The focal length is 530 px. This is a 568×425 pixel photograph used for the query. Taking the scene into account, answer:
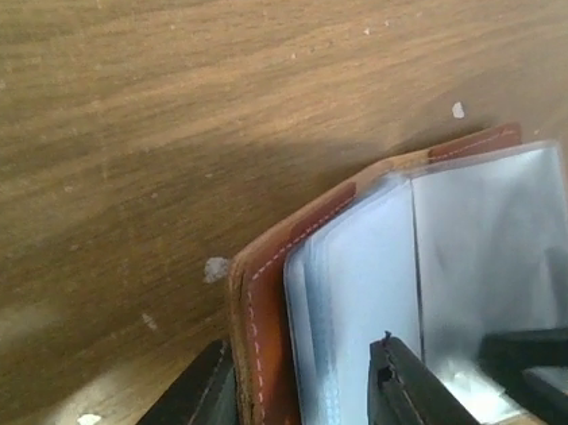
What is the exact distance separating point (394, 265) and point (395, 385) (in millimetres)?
75

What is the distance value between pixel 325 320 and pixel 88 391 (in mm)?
51

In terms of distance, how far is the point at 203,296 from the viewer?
0.383ft

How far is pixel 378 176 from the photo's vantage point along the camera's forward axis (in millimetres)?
151

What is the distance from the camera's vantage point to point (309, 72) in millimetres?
131

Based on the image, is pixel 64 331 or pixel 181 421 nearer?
pixel 181 421

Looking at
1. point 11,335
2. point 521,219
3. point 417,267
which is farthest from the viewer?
point 521,219

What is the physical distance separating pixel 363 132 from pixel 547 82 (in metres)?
0.124

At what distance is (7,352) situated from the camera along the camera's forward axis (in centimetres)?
9.2

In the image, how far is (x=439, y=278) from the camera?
16.7 cm

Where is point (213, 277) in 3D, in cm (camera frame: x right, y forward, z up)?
(-1.5, 11.8, -1.4)

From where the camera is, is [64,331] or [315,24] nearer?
[64,331]

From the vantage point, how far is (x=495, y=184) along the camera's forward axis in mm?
185

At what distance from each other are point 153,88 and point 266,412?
73 millimetres

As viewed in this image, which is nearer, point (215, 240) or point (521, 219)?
point (215, 240)

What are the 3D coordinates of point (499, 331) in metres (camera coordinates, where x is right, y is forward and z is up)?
(0.075, 0.182, -0.041)

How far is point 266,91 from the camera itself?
0.123 metres

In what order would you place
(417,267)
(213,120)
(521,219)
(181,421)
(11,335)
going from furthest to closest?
1. (521,219)
2. (417,267)
3. (213,120)
4. (11,335)
5. (181,421)

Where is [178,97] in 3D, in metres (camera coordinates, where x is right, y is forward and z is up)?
(-0.022, 0.108, 0.024)

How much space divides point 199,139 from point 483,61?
123 millimetres

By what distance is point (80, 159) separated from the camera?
0.317ft

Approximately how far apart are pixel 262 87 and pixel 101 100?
39mm

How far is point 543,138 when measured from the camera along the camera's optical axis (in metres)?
0.223
